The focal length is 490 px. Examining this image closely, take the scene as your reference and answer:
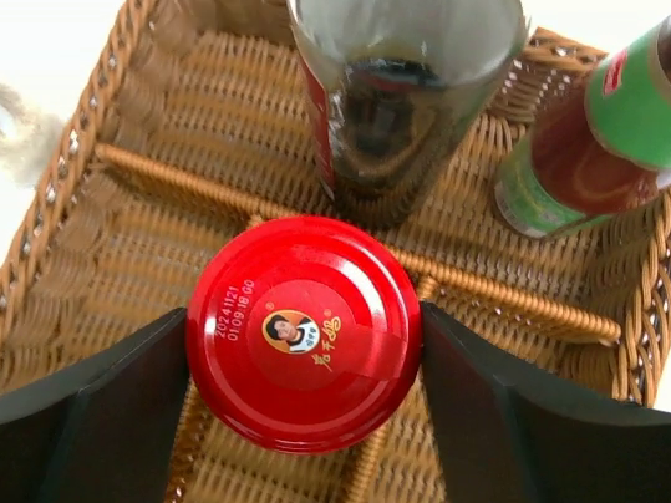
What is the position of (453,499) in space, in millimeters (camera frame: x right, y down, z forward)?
(28, 59, 116)

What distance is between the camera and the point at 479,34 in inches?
4.71

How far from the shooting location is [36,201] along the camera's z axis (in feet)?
0.748

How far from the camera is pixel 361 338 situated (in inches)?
5.26

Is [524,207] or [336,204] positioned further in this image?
[336,204]

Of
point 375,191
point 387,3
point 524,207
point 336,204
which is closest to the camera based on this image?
point 387,3

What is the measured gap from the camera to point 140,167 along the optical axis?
0.750ft

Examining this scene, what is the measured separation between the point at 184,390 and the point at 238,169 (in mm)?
169

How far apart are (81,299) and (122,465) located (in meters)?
0.200

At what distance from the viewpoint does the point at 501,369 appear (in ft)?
0.306

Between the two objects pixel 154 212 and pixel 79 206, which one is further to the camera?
pixel 154 212

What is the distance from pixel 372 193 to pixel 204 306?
0.323 ft

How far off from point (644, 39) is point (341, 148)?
3.60 inches

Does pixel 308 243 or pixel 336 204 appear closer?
pixel 308 243

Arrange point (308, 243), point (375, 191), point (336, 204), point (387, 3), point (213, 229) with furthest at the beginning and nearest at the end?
point (213, 229)
point (336, 204)
point (375, 191)
point (308, 243)
point (387, 3)

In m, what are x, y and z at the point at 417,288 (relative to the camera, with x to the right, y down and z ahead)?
(0.037, 0.017, 0.225)

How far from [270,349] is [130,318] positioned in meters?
0.167

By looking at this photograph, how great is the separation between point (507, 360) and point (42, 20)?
35.6 centimetres

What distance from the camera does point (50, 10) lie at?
31.3cm

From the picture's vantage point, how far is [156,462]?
0.115 metres

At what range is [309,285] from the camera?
5.34 inches

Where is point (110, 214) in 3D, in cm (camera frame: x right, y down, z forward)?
(-12.7, -2.1, 27.1)

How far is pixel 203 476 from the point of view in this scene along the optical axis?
25.6cm
